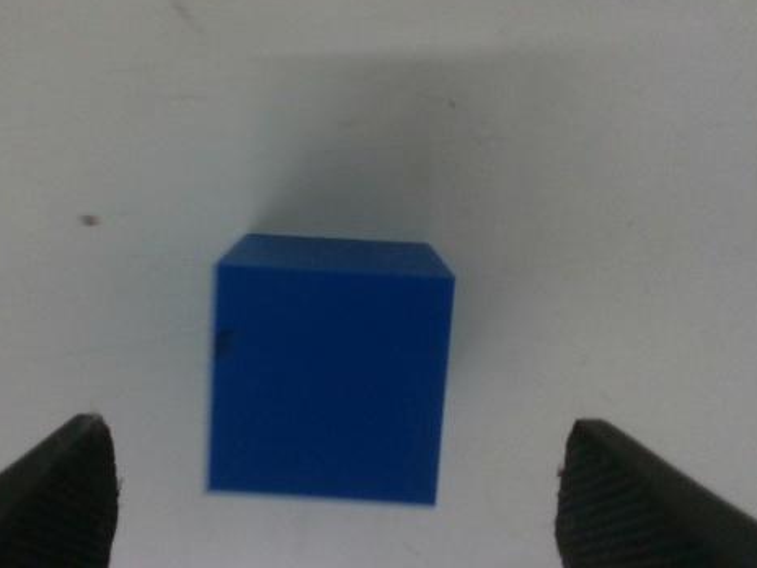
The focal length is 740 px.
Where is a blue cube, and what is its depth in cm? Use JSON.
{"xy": [332, 364], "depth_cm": 15.2}
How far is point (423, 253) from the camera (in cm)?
18.5
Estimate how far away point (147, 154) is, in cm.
19.4
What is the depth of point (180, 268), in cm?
19.9
